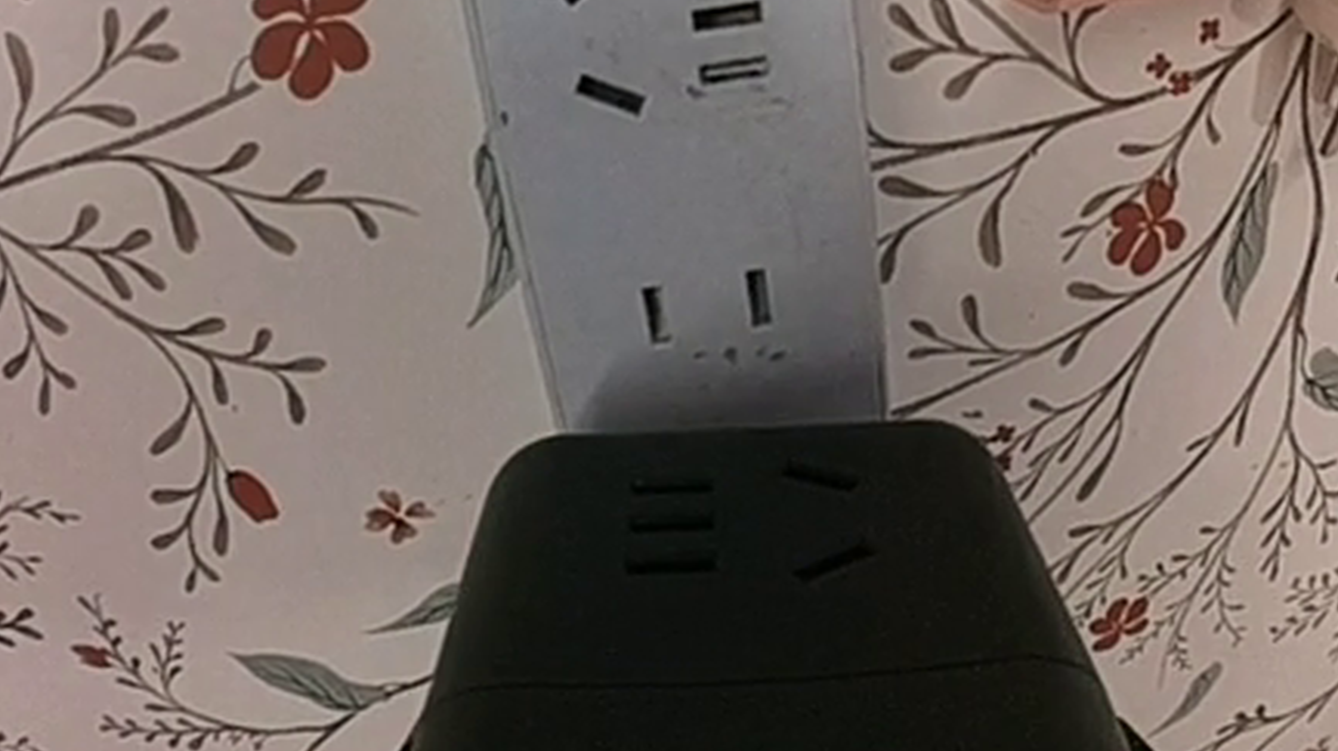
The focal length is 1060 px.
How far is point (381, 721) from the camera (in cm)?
18.2
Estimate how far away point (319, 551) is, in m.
0.166
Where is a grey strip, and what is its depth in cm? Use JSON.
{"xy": [675, 94], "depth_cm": 11.9}
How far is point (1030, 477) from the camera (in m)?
0.181
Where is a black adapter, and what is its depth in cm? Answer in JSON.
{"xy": [770, 715], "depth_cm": 7.3}
